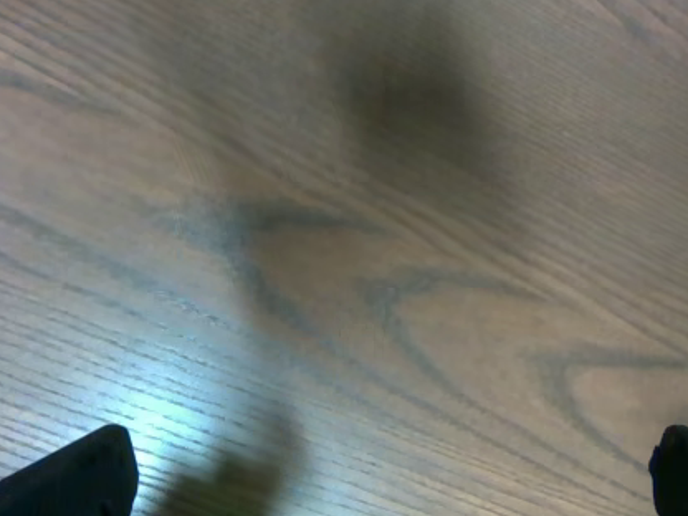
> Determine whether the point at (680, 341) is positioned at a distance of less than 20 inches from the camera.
yep
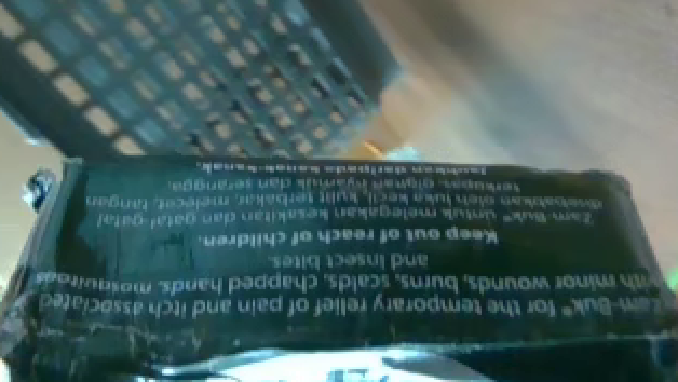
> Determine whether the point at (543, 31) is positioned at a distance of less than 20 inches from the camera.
yep
